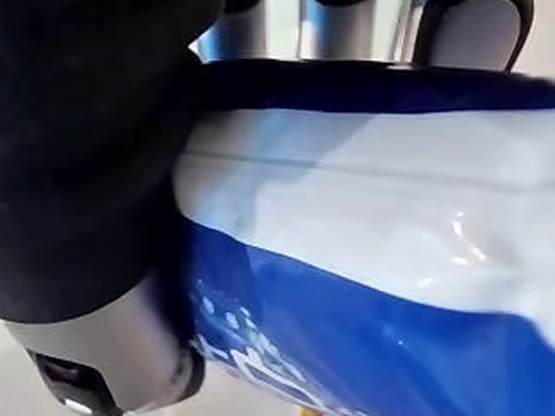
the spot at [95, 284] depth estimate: 7.2 cm
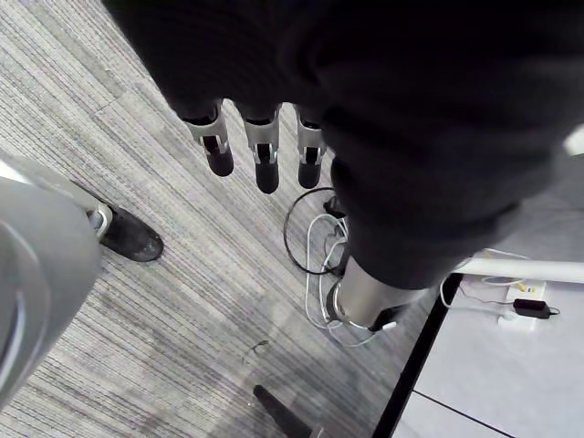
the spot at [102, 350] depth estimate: 45.0 cm
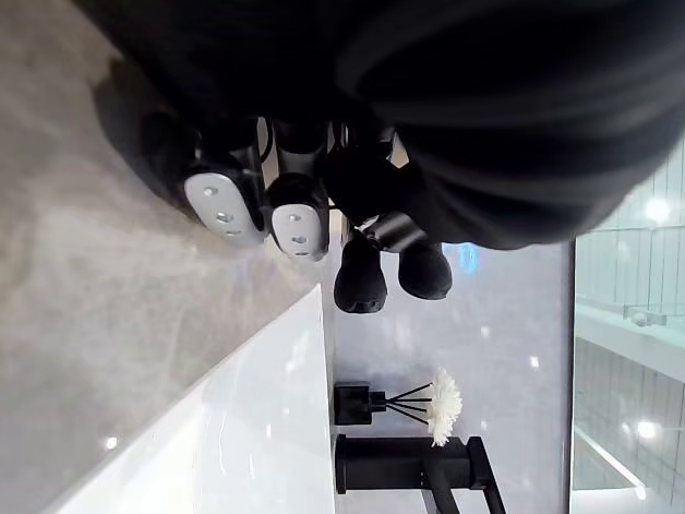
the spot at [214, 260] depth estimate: 11.8 cm
